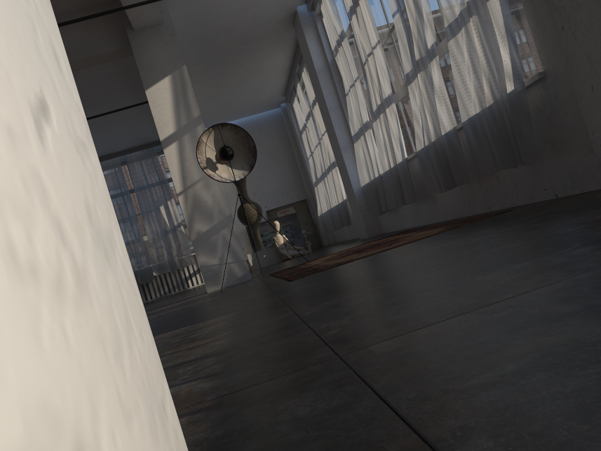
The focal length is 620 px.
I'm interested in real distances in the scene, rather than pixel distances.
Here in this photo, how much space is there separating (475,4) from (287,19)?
256 inches

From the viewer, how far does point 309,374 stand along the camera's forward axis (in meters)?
1.16

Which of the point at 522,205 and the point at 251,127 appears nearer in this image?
the point at 522,205

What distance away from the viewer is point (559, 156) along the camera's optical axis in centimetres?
427

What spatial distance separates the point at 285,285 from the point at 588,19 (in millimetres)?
2422

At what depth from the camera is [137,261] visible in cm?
1603

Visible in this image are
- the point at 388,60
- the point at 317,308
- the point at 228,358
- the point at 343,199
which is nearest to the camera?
the point at 228,358

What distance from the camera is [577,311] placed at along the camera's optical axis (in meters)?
0.99

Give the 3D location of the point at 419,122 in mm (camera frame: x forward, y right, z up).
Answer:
(6409, 1228, 1069)

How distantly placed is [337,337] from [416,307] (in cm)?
22

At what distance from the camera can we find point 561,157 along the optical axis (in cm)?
425

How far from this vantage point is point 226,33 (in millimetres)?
10409

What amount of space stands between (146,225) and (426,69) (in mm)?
11729

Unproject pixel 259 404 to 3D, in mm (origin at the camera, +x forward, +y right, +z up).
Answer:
(1057, -70, -304)

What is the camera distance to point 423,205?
7.61 m

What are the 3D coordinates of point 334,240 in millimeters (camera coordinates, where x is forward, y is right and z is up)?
(16079, 893, -400)

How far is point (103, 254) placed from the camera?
8.7 inches

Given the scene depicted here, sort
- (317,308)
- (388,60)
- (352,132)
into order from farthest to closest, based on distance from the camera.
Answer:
(352,132) > (388,60) > (317,308)

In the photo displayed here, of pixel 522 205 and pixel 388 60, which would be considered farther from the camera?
pixel 388 60

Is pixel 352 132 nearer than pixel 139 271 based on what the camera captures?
Yes

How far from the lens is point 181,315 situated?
4.56 meters

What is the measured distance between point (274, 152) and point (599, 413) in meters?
16.6

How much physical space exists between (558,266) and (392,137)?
605 centimetres
